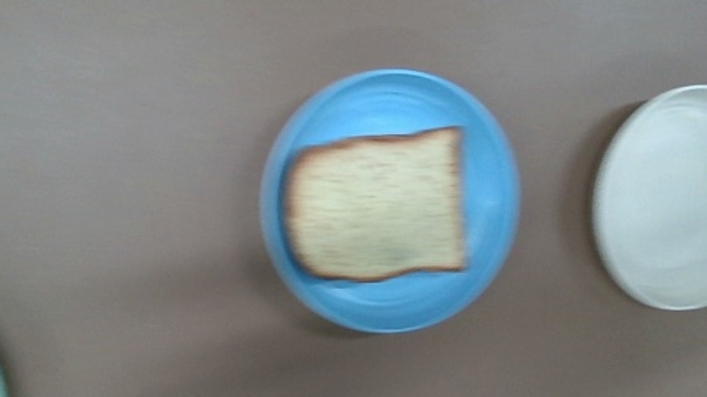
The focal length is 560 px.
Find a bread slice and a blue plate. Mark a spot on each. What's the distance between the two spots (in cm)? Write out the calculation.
Bread slice: pixel (372, 202), depth: about 41.4 cm
Blue plate: pixel (383, 101), depth: about 42.6 cm
Gap across the image: about 7.9 cm
Depth gap = 42.6 - 41.4 = 1.2 cm
Straight-line distance = sqrt(gap across the image^2 + depth gap^2) = sqrt(7.9^2 + 1.2^2) = 8.0 cm
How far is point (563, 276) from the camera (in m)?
0.497
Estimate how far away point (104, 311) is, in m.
0.404
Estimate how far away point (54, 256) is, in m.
0.390
